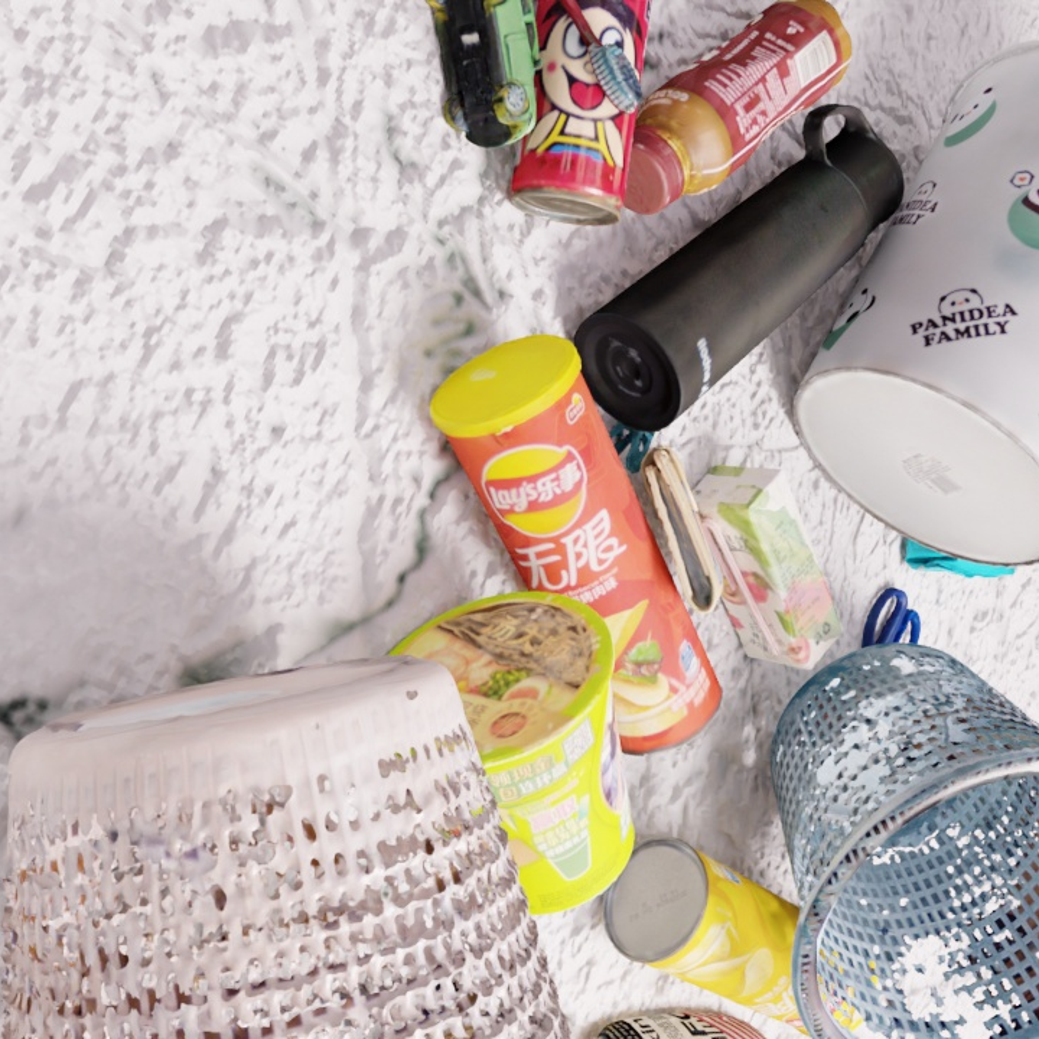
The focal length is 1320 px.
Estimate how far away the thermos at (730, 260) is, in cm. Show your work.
Edge pixels: (597, 401), (881, 139)
Actual size parallel to the image plane: about 21.1 cm
Size in the image = sqrt((881 - 597)^2 + (401 - 139)^2) = 386 px
Distance from the camera = focal length * actual size / size in the image = 1320 * 21.1 / 386 = 72.2 cm
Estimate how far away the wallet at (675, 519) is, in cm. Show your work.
Edge pixels: (652, 449), (708, 613)
Actual size parallel to the image plane: about 8.9 cm
Size in the image = sqrt((708 - 652)^2 + (613 - 449)^2) = 173 px
Distance from the camera = focal length * actual size / size in the image = 1320 * 8.9 / 173 = 67.9 cm
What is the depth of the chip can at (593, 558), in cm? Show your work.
Edge pixels: (486, 351), (683, 742)
Actual size parallel to the image plane: about 21.4 cm
Size in the image = sqrt((683 - 486)^2 + (742 - 351)^2) = 438 px
Distance from the camera = focal length * actual size / size in the image = 1320 * 21.4 / 438 = 64.5 cm
